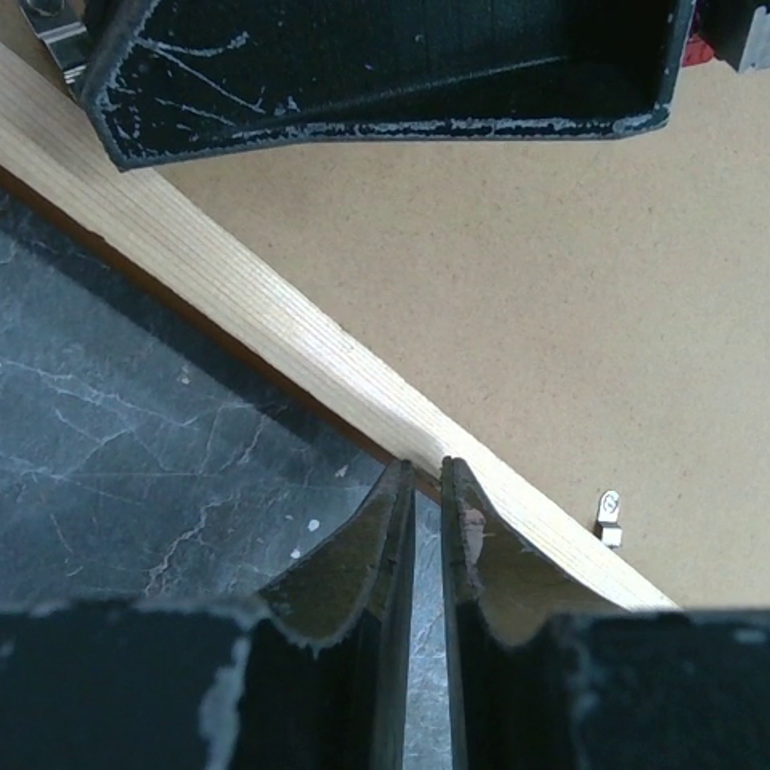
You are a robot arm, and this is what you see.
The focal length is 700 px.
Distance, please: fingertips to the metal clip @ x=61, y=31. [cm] About 10 cm
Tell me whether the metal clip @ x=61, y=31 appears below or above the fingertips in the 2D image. Above
